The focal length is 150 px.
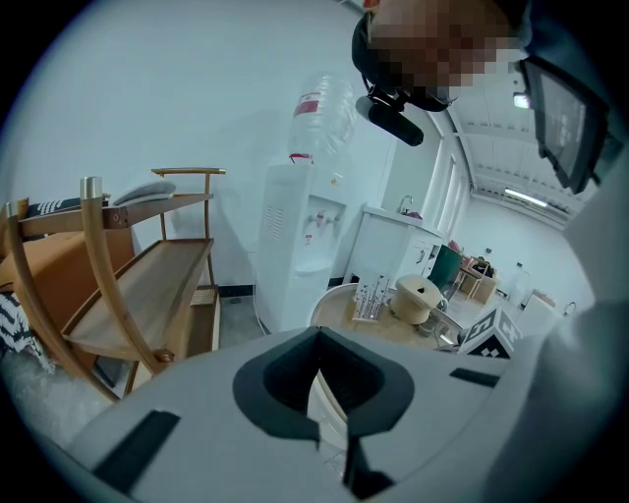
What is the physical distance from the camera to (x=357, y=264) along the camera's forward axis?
4.239 ft

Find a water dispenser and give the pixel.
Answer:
(301, 246)

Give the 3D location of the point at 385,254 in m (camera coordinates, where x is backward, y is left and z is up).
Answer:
(-1.059, -0.520, -0.013)

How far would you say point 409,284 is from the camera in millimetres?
441

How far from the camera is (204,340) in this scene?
535 mm

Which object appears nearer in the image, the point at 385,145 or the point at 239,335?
the point at 239,335

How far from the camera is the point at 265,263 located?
674 mm

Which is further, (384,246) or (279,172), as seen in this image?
(384,246)

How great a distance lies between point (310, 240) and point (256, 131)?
68.2 centimetres

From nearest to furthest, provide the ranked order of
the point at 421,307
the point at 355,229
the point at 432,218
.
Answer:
the point at 421,307 < the point at 355,229 < the point at 432,218

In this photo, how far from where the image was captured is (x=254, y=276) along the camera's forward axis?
3.147 feet

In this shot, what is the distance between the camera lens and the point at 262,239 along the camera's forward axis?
0.673 metres

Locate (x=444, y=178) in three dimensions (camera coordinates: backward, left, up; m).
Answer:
(-1.882, -2.157, 1.267)

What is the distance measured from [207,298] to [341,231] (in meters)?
0.819

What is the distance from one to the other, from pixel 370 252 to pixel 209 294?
1161 millimetres

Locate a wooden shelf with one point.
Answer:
(147, 286)

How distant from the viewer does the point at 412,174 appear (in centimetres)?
156.2

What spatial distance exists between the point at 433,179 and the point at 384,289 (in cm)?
281.8

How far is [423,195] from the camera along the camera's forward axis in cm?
189.1
